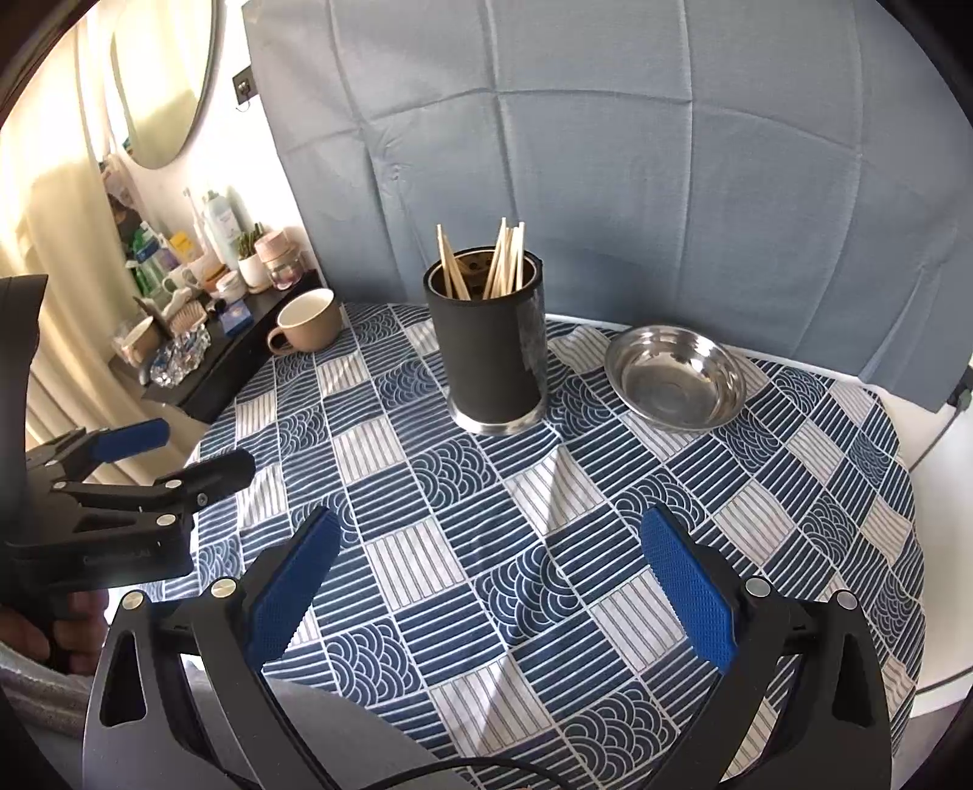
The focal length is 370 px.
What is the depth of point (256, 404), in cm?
48.5
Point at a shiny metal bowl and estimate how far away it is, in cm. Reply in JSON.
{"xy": [684, 382], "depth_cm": 40.4}
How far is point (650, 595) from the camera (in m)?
0.26
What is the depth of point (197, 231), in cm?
55.7
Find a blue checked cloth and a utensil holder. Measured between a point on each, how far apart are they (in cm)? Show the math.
Blue checked cloth: pixel (491, 607), depth: about 27.7 cm
Utensil holder: pixel (491, 341), depth: about 31.5 cm
Difference in the image plane: about 22.2 cm
Depth difference = 31.5 - 27.7 = 3.8 cm
Distance = sqrt(difference in the image plane^2 + depth difference^2) = sqrt(22.2^2 + 3.8^2) = 22.5 cm
